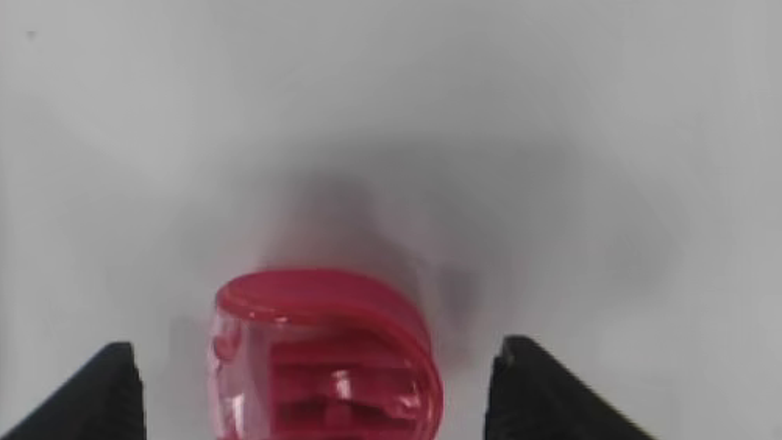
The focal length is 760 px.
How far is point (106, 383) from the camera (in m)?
0.101
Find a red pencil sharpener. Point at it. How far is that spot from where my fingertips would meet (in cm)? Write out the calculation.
Where the fingertips would meet: pixel (312, 361), depth ≈ 12.1 cm
Red pencil sharpener: pixel (325, 386), depth ≈ 13.0 cm
Forward = object depth - fingertip depth = 13.0 - 12.1 = 0.9 cm
Right of the fingertips ≈ 0.2 cm
Down from the fingertips ≈ 0.6 cm
Total distance = sqrt(forward^2 + right^2 + down^2) = sqrt(0.9^2 + 0.2^2 + 0.6^2) = 1.1 cm
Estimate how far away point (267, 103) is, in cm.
13.4
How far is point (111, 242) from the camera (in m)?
0.142
